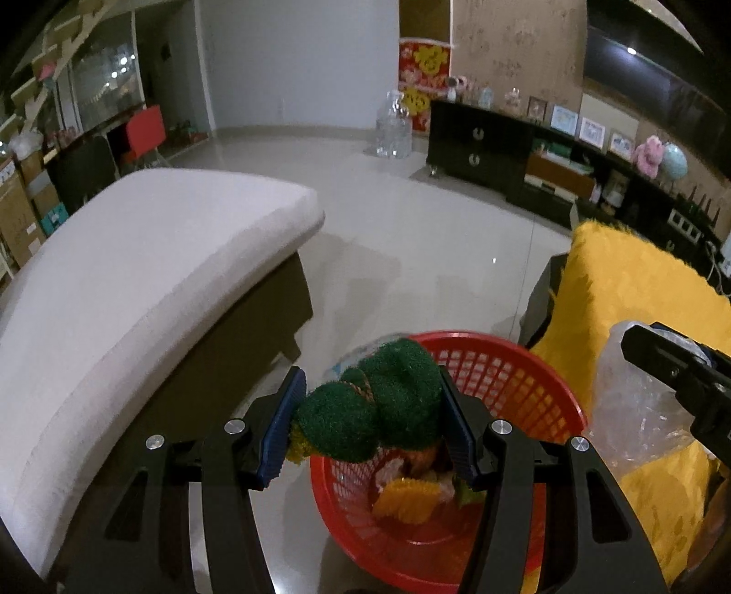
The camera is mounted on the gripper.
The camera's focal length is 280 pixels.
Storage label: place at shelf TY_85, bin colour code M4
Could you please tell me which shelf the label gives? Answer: The label gives shelf TY_85.
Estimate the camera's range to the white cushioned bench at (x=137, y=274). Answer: About 26.3 cm.
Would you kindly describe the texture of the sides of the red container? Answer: Its sides have a lattice of small openings.
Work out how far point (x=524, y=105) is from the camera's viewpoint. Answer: About 91.3 cm.
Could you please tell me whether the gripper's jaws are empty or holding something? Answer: Holding something green
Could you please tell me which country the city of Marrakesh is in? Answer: Marrakesh is in Morocco.
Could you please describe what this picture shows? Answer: A gripper holds a fuzzy dark green item over a red basket in a tiled living room, with a white-covered seat on the left, a yellow cover on the right and a long dark cabinet in the background.
